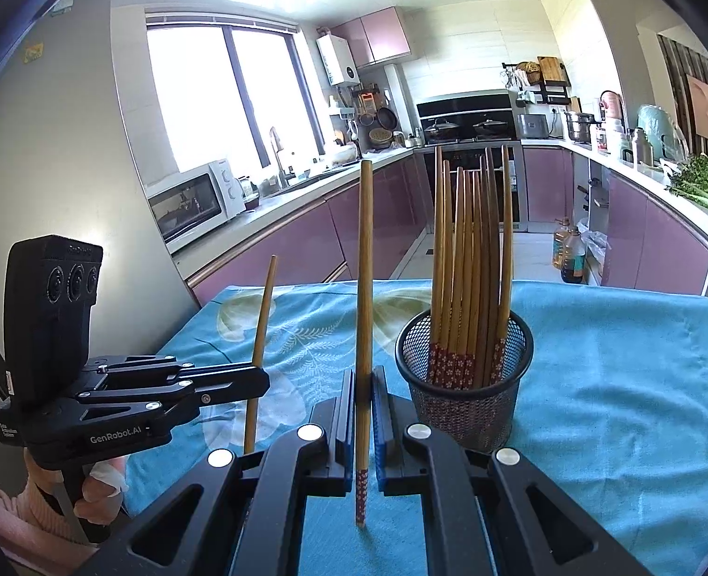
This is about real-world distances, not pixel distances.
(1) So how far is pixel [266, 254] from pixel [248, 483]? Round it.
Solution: 91cm
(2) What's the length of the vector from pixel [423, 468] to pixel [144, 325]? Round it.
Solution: 61cm
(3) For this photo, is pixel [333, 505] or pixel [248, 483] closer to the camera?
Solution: Pixel [248, 483]
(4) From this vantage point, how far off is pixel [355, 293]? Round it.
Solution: 42cm
